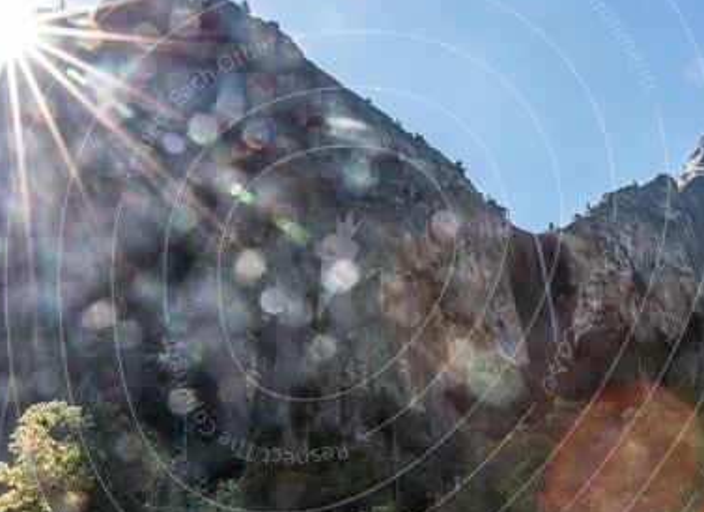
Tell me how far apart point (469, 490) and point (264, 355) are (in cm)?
3416

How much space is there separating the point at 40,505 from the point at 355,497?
23.4 metres

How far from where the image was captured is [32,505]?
2770cm

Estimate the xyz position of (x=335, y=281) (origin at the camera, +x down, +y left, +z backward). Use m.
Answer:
(2.63, 1.73, -72.27)

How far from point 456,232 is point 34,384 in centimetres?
4469

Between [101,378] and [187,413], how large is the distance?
336 inches

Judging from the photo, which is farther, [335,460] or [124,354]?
[124,354]

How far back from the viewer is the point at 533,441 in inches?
1387

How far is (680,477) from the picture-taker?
26996 millimetres

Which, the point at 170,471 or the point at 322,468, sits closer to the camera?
the point at 170,471

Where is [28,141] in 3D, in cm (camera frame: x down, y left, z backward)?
(-1233, 3526, -8002)

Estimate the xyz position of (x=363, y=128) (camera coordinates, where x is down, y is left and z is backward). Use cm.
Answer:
(-1377, -113, -8129)

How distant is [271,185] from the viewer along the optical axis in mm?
76097

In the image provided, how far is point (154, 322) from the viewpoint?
71.6 metres

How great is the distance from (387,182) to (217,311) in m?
22.2

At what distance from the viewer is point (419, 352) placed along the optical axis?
69181 mm

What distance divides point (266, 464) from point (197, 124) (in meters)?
38.9

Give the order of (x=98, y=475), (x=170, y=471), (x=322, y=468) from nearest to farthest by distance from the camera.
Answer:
1. (x=98, y=475)
2. (x=170, y=471)
3. (x=322, y=468)

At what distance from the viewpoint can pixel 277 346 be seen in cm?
7171

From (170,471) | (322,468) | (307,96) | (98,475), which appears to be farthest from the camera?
(307,96)

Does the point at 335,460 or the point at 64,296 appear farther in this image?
the point at 64,296

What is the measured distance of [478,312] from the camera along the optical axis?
7489 cm

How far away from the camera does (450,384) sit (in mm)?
69671
